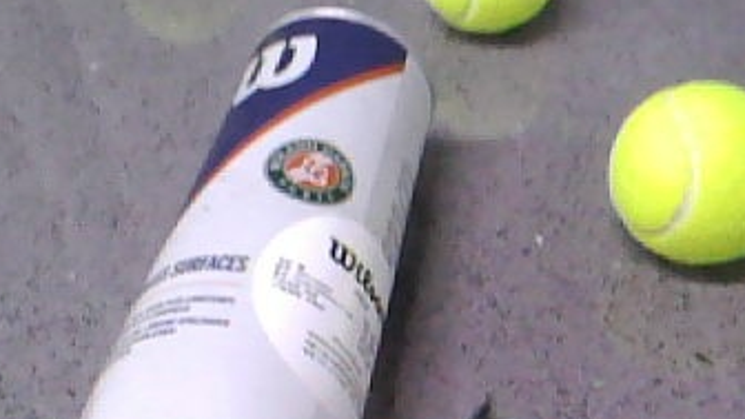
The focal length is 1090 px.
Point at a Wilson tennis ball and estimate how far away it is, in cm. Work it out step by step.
Pixel: (706, 160)
Endpoints: (705, 83), (705, 264)
Size in pixels = 264 - 83 = 181 px
Actual size ~ 6.4 cm
Depth = focal length * actual size / size in pixels = 1090 * 6.4 / 181 = 38.5 cm
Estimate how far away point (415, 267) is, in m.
0.411
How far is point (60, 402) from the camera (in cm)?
36.4
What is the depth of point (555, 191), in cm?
44.3
